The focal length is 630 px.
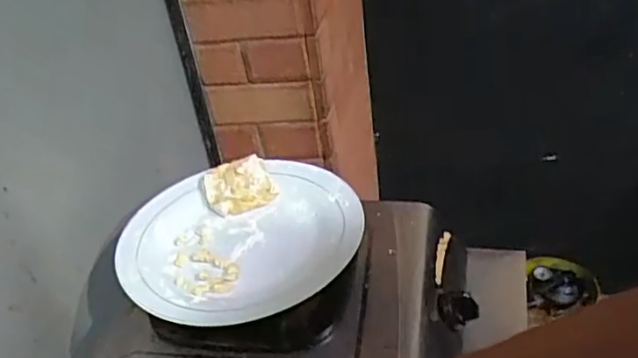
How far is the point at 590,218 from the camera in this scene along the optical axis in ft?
5.21

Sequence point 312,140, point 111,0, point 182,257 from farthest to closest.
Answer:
point 312,140 → point 111,0 → point 182,257

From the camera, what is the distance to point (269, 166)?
759mm

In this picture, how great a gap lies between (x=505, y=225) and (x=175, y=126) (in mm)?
967

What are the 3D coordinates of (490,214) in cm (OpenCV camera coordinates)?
(43.0, 8.9, 158.1)

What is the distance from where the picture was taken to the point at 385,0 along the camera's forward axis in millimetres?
1041

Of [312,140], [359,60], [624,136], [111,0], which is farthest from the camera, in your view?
[624,136]

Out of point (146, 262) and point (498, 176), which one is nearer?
point (146, 262)

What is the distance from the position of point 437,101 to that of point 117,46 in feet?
2.25

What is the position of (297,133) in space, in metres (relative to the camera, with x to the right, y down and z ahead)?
(-0.035, -0.072, 1.000)

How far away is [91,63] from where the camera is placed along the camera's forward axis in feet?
2.86

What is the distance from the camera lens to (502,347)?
324 millimetres

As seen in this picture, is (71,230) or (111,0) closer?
(71,230)

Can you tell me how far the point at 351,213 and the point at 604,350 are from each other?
38.1 centimetres

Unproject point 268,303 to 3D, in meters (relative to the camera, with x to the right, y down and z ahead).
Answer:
(-0.047, 0.117, 0.594)

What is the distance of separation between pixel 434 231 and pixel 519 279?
182mm

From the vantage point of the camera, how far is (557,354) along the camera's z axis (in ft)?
1.05

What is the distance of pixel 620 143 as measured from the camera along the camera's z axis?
1.42 metres

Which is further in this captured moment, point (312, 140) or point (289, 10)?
point (312, 140)

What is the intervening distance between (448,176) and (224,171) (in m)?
0.88

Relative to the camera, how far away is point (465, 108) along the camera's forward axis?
1413mm

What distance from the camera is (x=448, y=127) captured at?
4.647ft

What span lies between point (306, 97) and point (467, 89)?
0.48 meters
